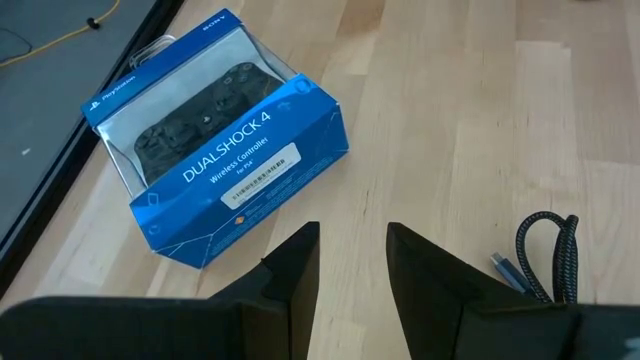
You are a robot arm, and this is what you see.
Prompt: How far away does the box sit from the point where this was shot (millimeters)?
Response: 249

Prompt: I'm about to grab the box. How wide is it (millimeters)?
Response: 169

